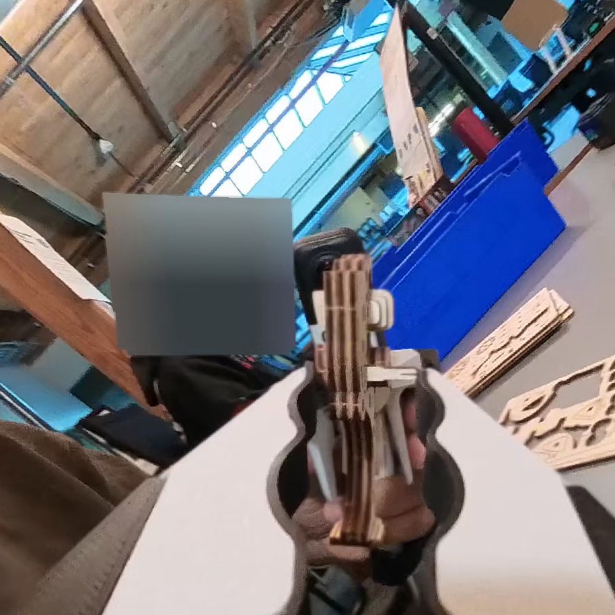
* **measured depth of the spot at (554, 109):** 299 cm
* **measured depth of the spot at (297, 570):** 7 cm
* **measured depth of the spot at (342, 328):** 15 cm
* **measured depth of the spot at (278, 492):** 9 cm
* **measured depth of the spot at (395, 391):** 16 cm
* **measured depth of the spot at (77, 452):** 41 cm
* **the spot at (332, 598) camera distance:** 195 cm
